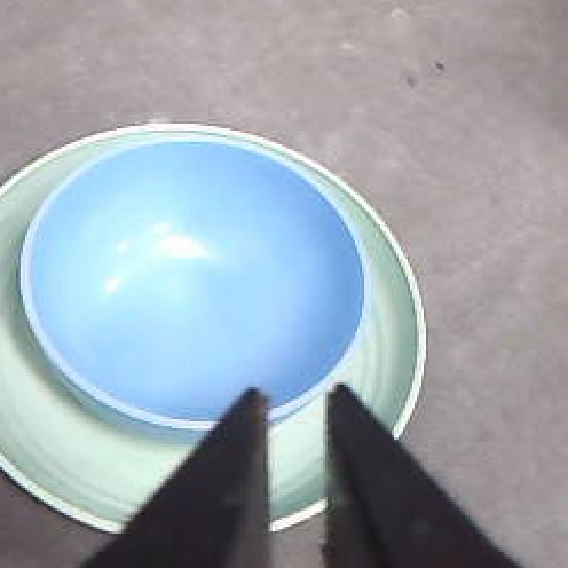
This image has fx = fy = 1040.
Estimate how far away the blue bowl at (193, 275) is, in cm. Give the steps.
True size ≈ 14.1 cm
Opposite edges: (26, 309), (360, 257)
Apparent size = √((360 − 26)² + (309 − 257)²) = 338 px
Depth = focal length × true size / apparent size = 1040 × 14.1 / 338 = 43.4 cm
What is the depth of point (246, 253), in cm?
46.9
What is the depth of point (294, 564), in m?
0.40
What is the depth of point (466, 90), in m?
0.58
